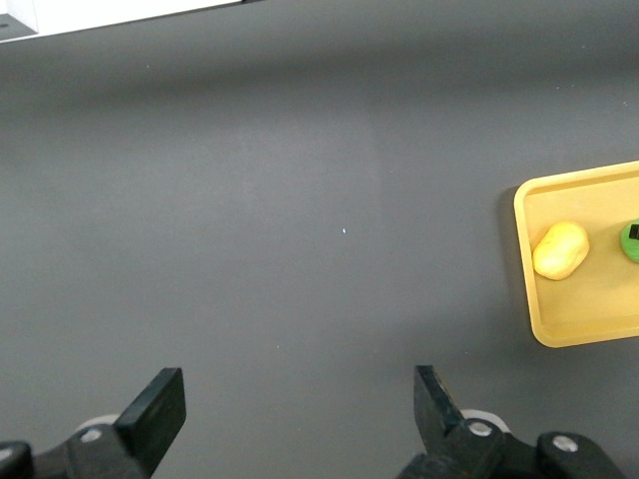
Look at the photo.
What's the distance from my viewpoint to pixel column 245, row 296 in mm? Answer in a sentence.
Pixel column 245, row 296 sits about 652 millimetres away.
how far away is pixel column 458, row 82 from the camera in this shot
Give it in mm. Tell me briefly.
Somewhere near 620 millimetres.
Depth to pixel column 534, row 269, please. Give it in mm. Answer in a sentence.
The depth is 598 millimetres.
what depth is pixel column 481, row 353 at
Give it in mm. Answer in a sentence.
The depth is 631 millimetres.
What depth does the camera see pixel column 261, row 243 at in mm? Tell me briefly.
Somewhere near 647 millimetres.
